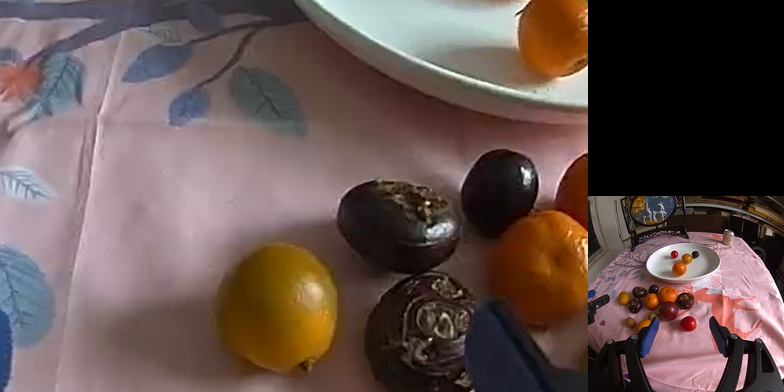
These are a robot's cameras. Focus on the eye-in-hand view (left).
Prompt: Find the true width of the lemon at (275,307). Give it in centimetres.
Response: Something like 3.5 cm.

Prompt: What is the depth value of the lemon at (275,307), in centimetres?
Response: Depth: 17.7 cm.

